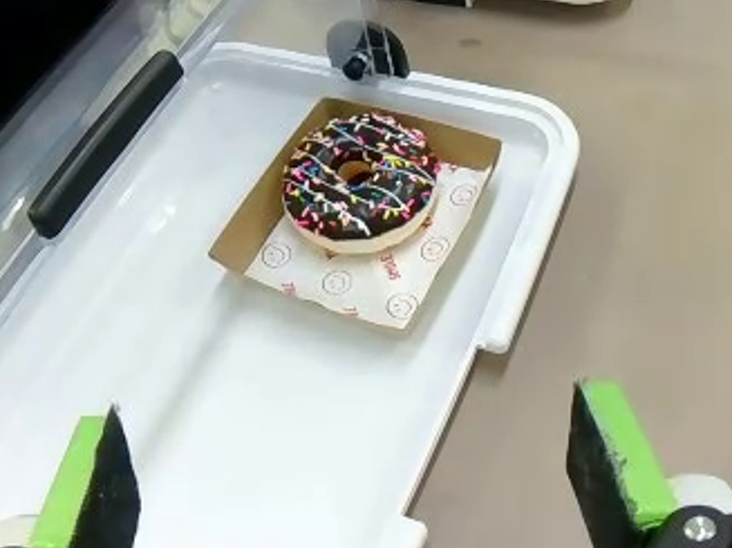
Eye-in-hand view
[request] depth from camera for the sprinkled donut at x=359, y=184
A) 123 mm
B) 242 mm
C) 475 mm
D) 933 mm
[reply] C)
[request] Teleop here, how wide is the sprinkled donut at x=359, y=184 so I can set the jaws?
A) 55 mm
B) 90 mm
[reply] B)
